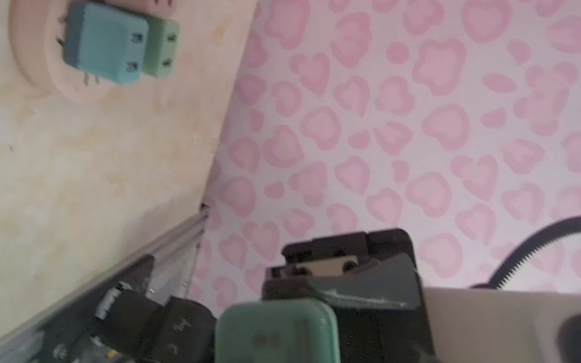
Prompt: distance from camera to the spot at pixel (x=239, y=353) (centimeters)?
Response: 10cm.

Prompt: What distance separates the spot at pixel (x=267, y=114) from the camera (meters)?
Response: 0.77m.

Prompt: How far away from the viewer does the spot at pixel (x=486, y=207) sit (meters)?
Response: 0.74m.

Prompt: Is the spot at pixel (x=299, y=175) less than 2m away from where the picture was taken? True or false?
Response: True.

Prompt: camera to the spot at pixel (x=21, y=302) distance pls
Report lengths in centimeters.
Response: 37cm.

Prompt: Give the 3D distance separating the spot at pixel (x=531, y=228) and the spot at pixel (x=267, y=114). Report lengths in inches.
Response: 18in.

